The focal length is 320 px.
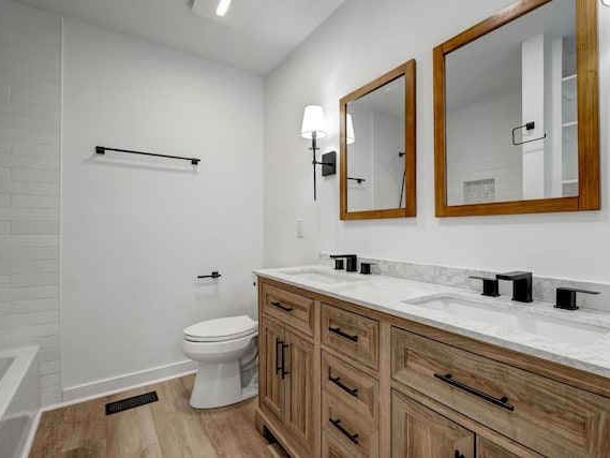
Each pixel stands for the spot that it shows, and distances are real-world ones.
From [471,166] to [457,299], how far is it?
57 centimetres

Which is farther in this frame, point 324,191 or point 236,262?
point 236,262

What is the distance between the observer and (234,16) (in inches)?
83.5

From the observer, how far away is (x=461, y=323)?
82cm

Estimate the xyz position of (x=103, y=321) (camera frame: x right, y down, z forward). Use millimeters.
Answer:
(-1443, 660, 2248)

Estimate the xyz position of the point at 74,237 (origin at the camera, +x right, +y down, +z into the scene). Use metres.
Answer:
(-1.58, 0.06, 2.15)

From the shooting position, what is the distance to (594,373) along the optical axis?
59 centimetres

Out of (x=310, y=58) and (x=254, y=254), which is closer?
(x=310, y=58)

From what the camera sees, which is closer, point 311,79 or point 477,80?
point 477,80

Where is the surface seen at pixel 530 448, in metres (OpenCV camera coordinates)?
(0.49, 0.47, 0.68)

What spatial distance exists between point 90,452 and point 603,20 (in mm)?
2822

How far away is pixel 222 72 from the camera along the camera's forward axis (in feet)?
9.02

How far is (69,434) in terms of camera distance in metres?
1.78

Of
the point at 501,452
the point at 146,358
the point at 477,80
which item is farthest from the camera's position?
the point at 146,358

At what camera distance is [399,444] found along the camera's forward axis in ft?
3.18

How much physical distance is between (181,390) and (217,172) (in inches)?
67.9

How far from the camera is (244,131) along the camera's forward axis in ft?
9.42

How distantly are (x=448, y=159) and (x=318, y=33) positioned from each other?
1452 millimetres

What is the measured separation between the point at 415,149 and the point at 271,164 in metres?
1.52

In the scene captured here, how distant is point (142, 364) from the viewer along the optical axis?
7.78ft

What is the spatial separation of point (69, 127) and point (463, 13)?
8.02 feet

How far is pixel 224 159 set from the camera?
2764mm

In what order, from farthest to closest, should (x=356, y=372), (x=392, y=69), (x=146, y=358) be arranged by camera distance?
(x=146, y=358) > (x=392, y=69) > (x=356, y=372)
